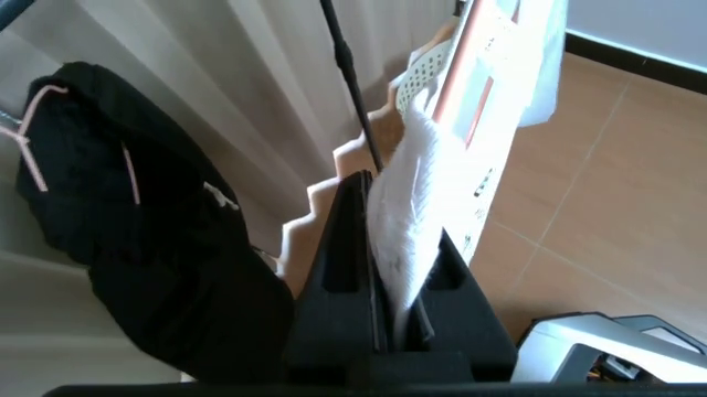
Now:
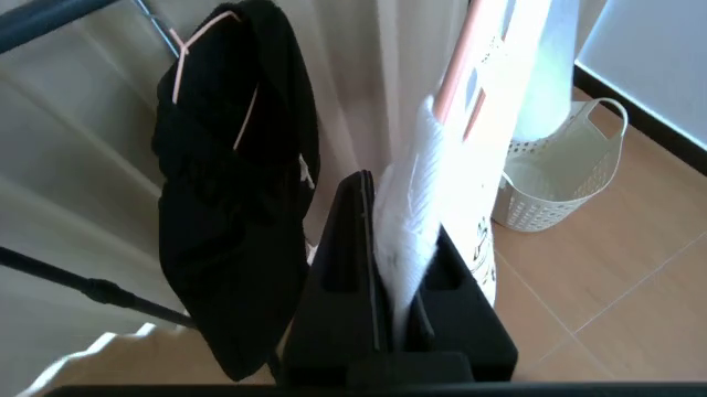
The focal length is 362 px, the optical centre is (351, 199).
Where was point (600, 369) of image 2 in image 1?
[571, 265]
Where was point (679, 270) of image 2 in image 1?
[604, 152]
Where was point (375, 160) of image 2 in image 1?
[304, 156]
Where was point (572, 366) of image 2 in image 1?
[548, 272]
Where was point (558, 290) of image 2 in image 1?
[513, 210]
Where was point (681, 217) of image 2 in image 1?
[590, 105]
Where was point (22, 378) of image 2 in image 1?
out of view
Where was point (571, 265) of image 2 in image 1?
[516, 183]
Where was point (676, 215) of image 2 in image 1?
[586, 104]
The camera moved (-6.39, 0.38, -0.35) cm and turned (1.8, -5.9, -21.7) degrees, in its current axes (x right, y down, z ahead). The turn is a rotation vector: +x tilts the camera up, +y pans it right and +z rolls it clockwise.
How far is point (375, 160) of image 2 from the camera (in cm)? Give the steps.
Same point in image 1: (304, 156)
Lens distortion: small
Corrected for the turn = (304, 156) rotated by (-1.8, 5.9, 21.7) degrees = (358, 160)
Shift in x = 358 - 375 = -17 px
Pixels from centre = 358 - 351 = 7 px
Depth = (focal length × move right - pixels from centre × move ahead) / shift = (362 × (-6.39) - 7 × (-0.35)) / (-17) = (-2313.18 - (-2.45)) / (-17) = -2310.73 / (-17) = 135.9 cm
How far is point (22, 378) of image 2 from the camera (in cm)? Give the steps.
Same point in image 1: out of view, so can't triangulate
Depth by eye ≈ 123.1 cm
